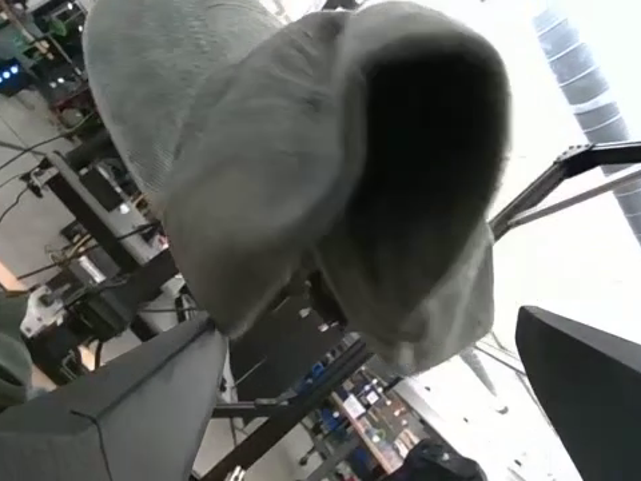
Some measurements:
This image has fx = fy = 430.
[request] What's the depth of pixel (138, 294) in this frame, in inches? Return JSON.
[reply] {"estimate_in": 26.9}
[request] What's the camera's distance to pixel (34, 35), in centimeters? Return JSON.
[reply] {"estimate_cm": 451.3}
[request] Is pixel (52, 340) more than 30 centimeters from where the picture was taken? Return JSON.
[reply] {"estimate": true}
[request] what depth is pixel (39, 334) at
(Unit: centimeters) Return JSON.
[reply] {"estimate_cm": 66.6}
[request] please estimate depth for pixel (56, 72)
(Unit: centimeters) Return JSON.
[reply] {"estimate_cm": 472.9}
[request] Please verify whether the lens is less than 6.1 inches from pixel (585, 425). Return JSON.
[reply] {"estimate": true}
